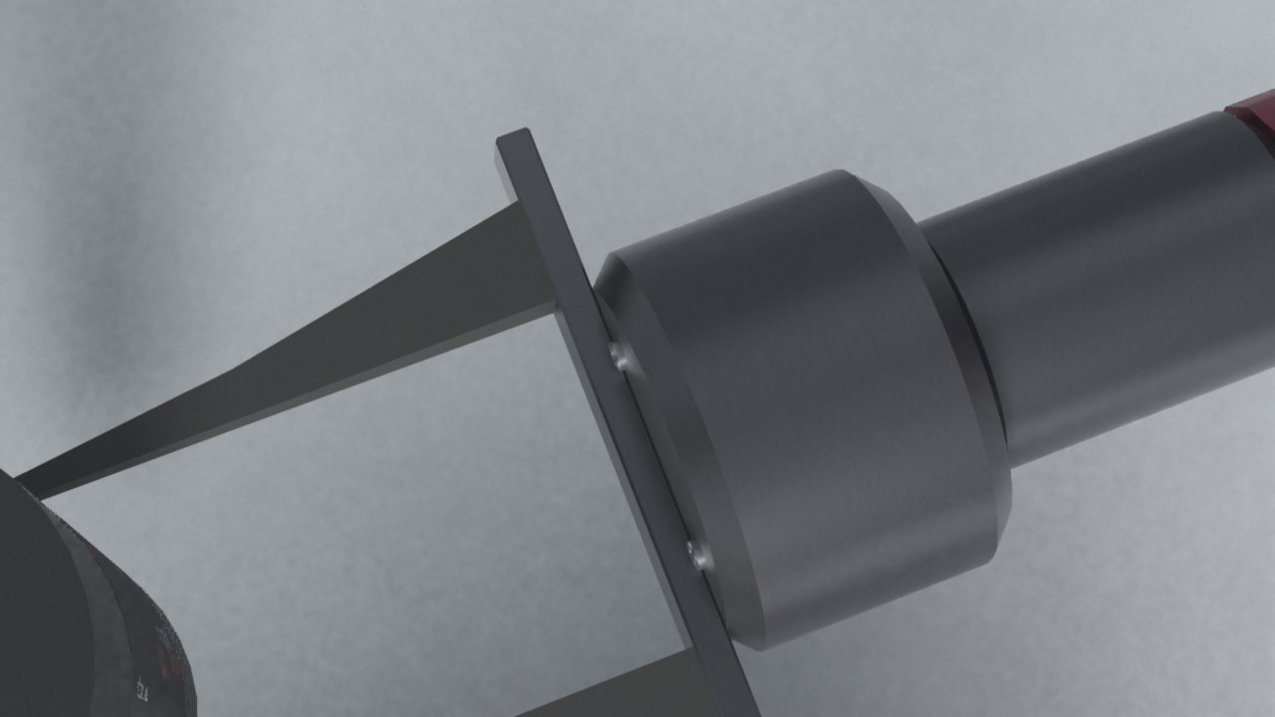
the surface at [350, 716] range from camera = 618 millimetres
range the surface at [54, 151] to the surface at [1134, 626] = 266 millimetres
the surface at [54, 151] distance from viewpoint = 630 millimetres
